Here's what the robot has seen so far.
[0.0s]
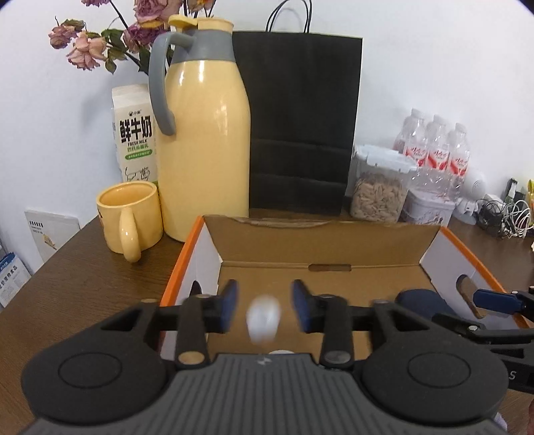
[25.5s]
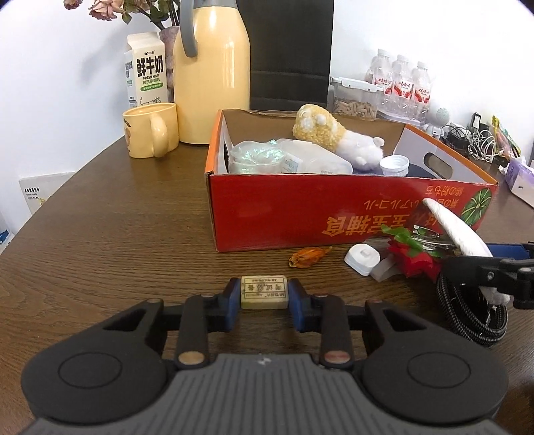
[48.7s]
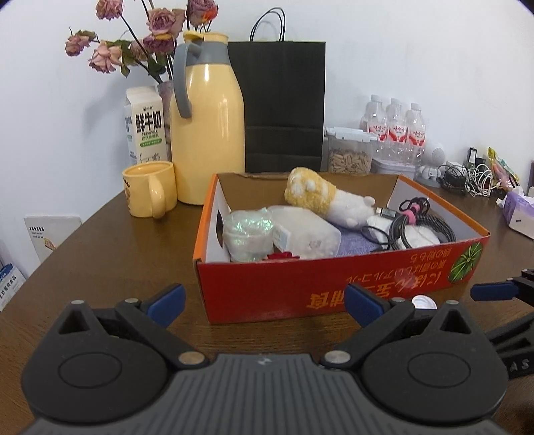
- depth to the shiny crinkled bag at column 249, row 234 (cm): 26
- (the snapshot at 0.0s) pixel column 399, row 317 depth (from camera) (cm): 8
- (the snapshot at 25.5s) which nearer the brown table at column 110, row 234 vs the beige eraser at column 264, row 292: beige eraser
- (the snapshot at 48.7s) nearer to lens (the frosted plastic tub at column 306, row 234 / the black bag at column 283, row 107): frosted plastic tub
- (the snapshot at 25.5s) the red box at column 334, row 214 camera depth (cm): 19
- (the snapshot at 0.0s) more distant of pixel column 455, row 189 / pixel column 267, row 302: pixel column 455, row 189
